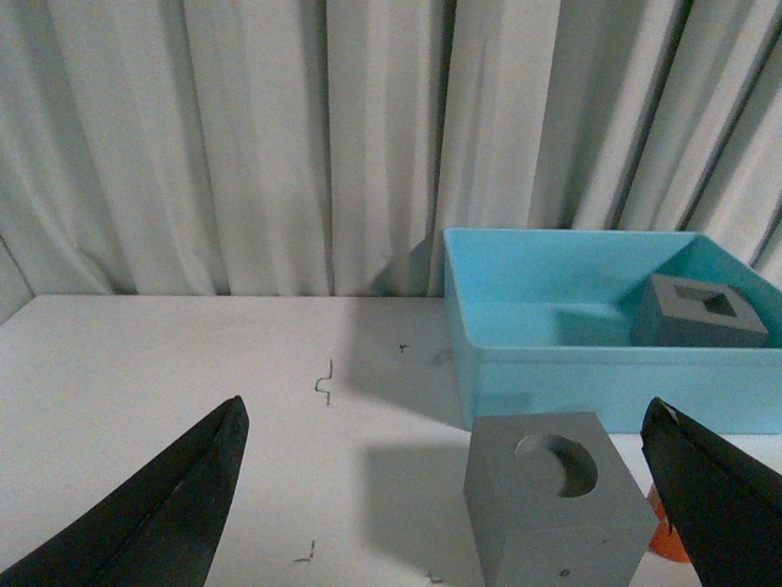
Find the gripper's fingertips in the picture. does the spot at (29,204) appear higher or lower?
Higher

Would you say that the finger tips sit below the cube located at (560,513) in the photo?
Nope

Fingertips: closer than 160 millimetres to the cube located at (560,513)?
Nope

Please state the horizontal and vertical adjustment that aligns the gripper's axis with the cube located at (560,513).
Right 89 millimetres; down 176 millimetres

